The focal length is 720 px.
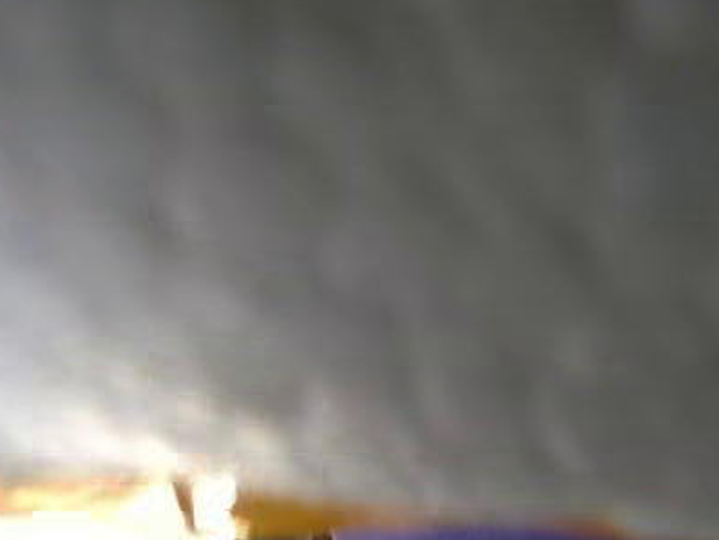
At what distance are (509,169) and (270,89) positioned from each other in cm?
1.8

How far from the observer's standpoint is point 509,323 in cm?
5.2

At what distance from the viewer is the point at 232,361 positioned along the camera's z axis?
0.056 metres

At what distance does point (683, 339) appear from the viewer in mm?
50

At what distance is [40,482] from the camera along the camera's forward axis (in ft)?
0.202

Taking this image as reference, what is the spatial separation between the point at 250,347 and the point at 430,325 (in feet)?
0.045

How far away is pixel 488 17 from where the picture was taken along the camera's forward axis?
49 mm

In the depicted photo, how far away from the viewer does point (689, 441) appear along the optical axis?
52 mm

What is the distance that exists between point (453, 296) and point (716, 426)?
0.022 metres

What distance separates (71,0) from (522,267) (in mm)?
36

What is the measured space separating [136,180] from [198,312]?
11mm

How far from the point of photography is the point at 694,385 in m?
0.051

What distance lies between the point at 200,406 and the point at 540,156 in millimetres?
32

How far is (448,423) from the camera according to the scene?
0.055 m

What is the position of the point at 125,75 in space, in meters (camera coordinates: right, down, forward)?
(-0.016, -0.014, 0.051)

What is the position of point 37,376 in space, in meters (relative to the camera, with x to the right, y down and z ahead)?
(-0.026, 0.009, 0.058)

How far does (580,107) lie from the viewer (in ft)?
0.162

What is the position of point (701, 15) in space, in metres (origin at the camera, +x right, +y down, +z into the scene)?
(0.022, -0.017, 0.047)
